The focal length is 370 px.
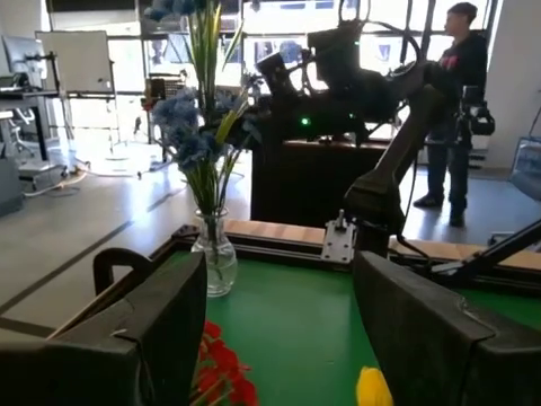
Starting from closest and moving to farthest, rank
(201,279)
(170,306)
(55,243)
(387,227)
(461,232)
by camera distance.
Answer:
(170,306) → (201,279) → (387,227) → (55,243) → (461,232)

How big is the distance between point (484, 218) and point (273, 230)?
117.58 inches

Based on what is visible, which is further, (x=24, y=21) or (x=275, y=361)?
(x=24, y=21)

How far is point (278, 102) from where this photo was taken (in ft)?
1.497

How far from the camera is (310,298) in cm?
56.6

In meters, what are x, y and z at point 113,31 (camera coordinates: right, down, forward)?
(-2.071, -2.261, 4.662)

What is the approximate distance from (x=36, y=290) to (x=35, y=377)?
2.399 metres

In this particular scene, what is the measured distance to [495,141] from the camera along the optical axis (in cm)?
455.5

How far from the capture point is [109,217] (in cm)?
304.3

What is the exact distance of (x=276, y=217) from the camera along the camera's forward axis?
6.216 feet

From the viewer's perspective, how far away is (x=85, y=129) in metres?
4.982

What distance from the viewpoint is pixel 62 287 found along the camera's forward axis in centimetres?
203.1

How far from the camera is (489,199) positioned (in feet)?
12.065

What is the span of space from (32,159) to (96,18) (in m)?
2.058

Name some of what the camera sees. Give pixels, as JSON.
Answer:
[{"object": "person", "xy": [460, 91]}]

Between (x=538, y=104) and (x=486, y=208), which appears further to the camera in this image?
(x=538, y=104)

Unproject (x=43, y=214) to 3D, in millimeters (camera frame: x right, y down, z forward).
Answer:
(-1987, 103, 3049)

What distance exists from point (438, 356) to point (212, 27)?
1.485ft
